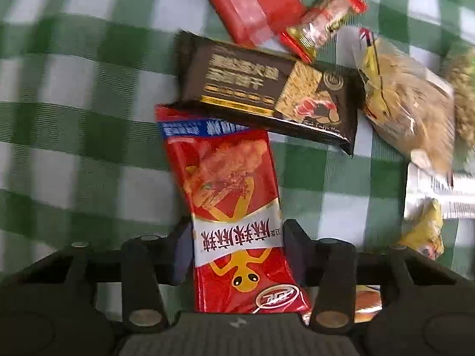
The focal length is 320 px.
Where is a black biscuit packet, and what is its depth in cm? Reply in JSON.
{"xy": [271, 90], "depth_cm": 16.4}
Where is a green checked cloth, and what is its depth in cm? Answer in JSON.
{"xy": [48, 101], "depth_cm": 15.4}
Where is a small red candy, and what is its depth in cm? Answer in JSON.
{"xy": [322, 20], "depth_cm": 17.3}
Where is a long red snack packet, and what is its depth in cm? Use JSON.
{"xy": [232, 200], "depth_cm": 14.5}
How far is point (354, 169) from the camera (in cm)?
17.5
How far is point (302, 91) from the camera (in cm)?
16.7
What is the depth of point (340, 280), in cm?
7.5
